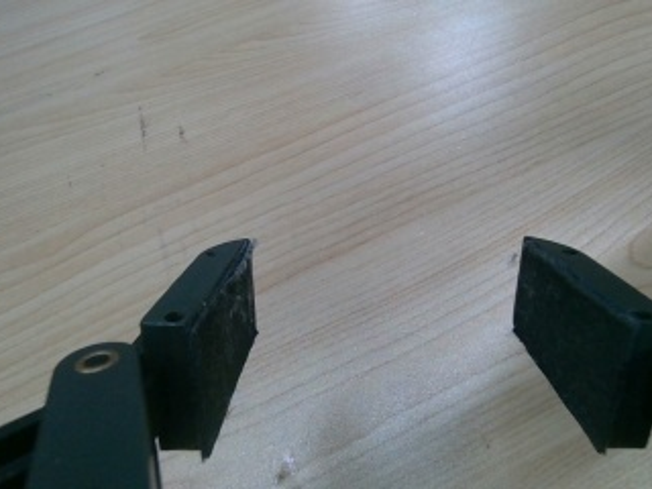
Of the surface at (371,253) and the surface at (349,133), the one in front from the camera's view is the surface at (371,253).
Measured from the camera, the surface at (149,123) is 10.1 inches away.
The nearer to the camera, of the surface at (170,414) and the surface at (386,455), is the surface at (170,414).
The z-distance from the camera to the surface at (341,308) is 6.7 inches.
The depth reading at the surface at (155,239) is 8.1 inches.
